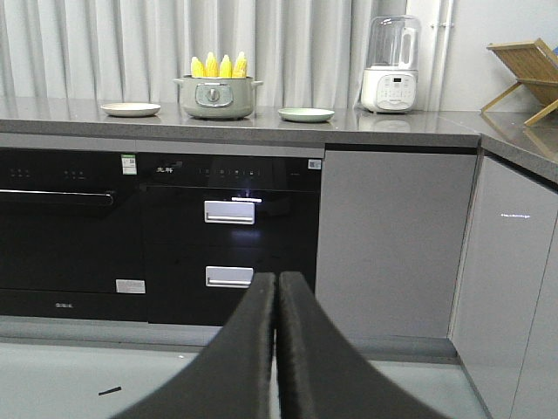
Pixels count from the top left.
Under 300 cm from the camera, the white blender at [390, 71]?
Yes.
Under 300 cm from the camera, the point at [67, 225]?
Yes.
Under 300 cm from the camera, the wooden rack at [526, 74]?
Yes.
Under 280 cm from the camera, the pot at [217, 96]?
Yes.
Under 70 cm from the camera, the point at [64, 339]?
No.
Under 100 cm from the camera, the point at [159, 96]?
No.
